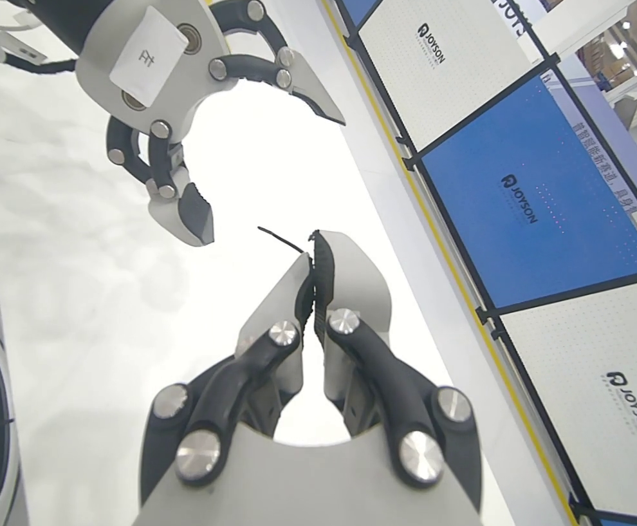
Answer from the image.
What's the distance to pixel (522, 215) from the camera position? Maybe 6.4 feet.
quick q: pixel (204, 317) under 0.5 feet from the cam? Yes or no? no
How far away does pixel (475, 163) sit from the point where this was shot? Roughly 6.9 feet.
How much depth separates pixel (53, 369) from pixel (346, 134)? Just about 5.9 feet.
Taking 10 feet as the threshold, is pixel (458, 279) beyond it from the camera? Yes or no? no
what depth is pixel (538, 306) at That's 6.4 feet.
